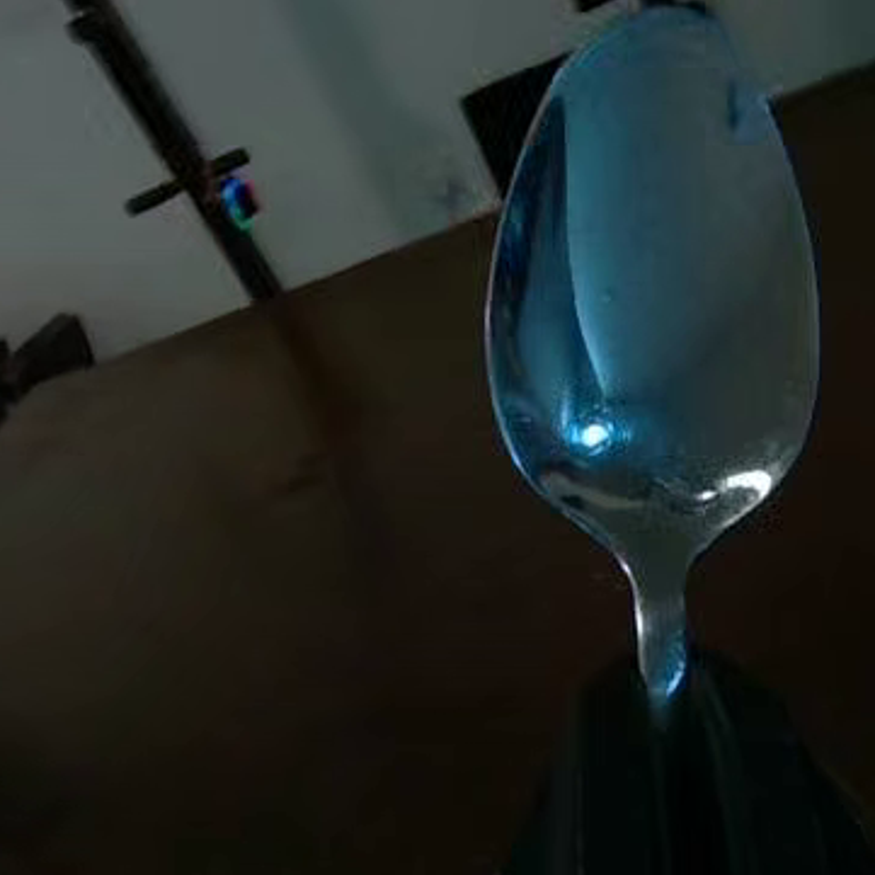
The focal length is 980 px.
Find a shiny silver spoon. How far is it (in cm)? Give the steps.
Pixel: (655, 306)
Endpoints: (488, 362), (815, 362)
Size in the image = 815 - 488 = 327 px
Physical size ≈ 4.1 cm
Depth = focal length · physical size / size in the image = 980 · 4.1 / 327 = 12.3 cm
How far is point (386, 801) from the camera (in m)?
0.253
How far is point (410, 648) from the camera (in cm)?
29.7
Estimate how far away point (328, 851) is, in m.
0.247
